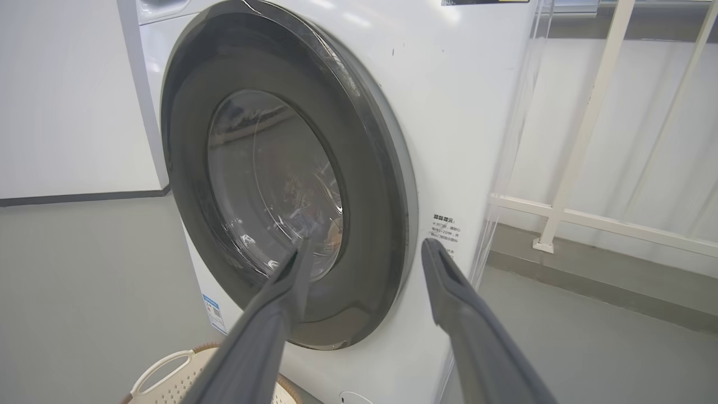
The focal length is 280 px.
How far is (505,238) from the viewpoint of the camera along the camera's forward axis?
0.957 meters

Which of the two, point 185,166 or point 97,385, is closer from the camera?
point 185,166

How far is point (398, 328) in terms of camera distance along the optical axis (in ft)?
1.116

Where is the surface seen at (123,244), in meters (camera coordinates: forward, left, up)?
(1.011, 0.894, -0.168)

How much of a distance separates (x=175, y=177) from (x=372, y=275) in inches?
15.45

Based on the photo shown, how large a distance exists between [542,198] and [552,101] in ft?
0.984

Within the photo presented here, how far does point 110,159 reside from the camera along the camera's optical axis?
1345 mm

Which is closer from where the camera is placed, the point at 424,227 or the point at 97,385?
the point at 424,227

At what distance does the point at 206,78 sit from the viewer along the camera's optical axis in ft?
1.155

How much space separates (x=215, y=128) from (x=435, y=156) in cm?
34.7

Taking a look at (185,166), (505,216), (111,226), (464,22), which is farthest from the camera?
(111,226)

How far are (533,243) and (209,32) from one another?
1.032 metres

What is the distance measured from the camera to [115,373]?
0.565m

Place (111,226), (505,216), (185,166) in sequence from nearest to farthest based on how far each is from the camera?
1. (185,166)
2. (505,216)
3. (111,226)

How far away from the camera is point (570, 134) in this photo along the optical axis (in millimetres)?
791

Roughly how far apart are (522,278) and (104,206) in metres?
1.856

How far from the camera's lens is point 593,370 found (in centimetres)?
61.6

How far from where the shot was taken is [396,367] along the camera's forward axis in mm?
365

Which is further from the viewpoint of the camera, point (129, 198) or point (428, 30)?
point (129, 198)

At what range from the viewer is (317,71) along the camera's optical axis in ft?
0.793

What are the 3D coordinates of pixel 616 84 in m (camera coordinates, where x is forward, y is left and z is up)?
(0.711, -0.703, 0.316)

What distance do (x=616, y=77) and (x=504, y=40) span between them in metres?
0.812

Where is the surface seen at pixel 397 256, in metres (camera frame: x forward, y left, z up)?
(0.258, -0.038, -0.053)
